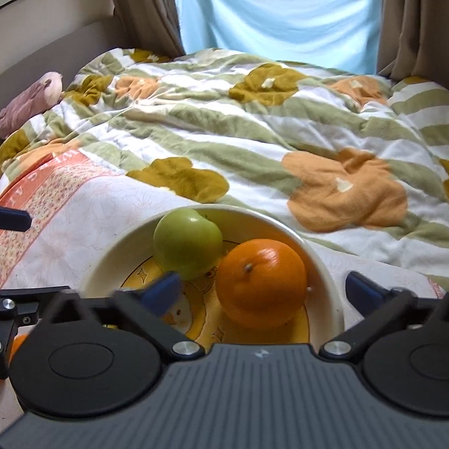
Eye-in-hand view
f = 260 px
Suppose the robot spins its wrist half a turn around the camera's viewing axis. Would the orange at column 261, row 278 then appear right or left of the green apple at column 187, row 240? Left
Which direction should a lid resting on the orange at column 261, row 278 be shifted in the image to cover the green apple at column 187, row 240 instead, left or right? Left
